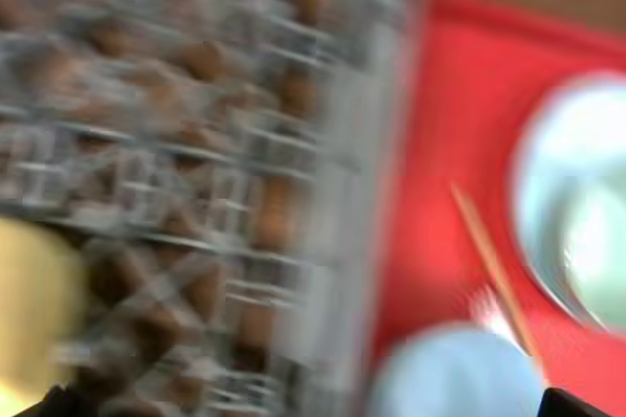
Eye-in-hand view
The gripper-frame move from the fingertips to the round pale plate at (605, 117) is 225 millimeters right, 10 millimeters up and 292 millimeters forward.
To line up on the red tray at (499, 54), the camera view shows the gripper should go up.
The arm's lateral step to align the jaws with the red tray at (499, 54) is 135 millimeters right.
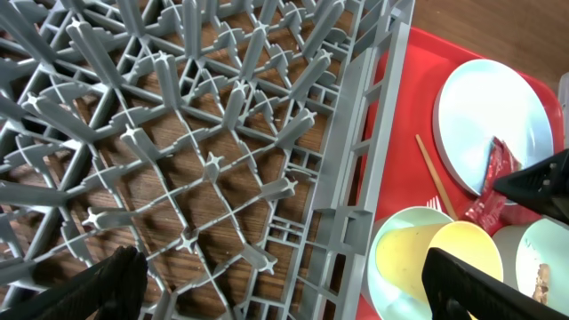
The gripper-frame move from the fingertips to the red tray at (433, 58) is 193 millimeters right, 29 millimeters up and 322 millimeters forward.
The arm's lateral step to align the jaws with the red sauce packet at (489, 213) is 248 millimeters right.
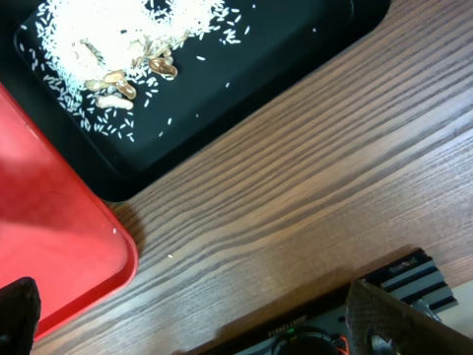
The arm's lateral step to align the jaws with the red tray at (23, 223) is 183 millimeters left.
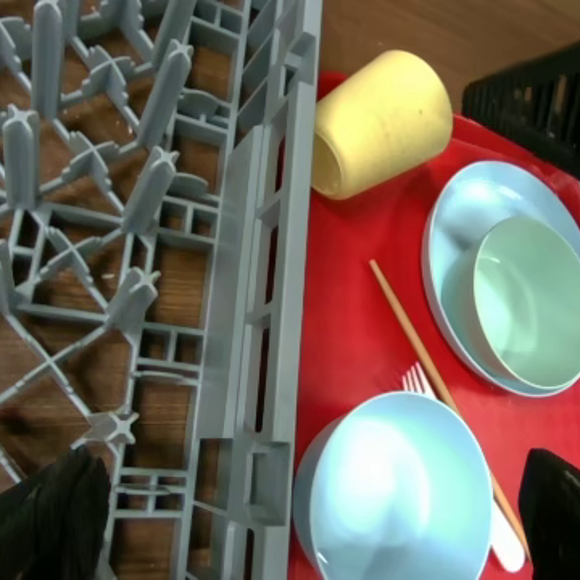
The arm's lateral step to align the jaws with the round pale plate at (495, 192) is 149 millimeters right.
